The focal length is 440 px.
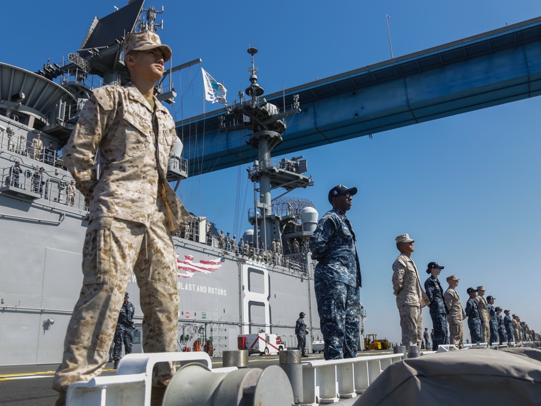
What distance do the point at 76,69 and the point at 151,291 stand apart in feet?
68.3

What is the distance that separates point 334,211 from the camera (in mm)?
4597

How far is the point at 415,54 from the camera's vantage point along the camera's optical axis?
20291mm

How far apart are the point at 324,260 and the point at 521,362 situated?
308 centimetres

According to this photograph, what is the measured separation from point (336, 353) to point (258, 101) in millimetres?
23770

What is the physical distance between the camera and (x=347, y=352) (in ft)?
14.0

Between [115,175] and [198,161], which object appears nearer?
[115,175]

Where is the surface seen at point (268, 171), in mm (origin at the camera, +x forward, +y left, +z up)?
(27524, 146, 1965)

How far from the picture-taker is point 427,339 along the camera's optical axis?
2687 centimetres

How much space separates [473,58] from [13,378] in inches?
815

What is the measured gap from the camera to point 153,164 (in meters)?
2.56

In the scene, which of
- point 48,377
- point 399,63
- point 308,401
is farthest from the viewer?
point 399,63

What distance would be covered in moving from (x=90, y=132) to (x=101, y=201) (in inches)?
16.3

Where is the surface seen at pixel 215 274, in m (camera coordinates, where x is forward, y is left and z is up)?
(20.21, 2.52, -3.24)

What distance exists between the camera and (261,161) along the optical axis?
90.1 feet

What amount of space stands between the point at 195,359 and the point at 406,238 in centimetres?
551

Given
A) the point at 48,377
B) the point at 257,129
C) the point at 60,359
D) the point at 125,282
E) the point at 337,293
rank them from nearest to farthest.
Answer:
the point at 125,282, the point at 337,293, the point at 48,377, the point at 60,359, the point at 257,129

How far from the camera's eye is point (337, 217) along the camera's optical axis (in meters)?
4.49

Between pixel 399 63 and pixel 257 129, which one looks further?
pixel 257 129

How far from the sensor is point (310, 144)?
25630 millimetres

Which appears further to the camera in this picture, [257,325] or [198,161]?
[198,161]

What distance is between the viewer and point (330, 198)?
4.72m

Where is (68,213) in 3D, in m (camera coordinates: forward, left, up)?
(14.52, 6.56, -0.36)
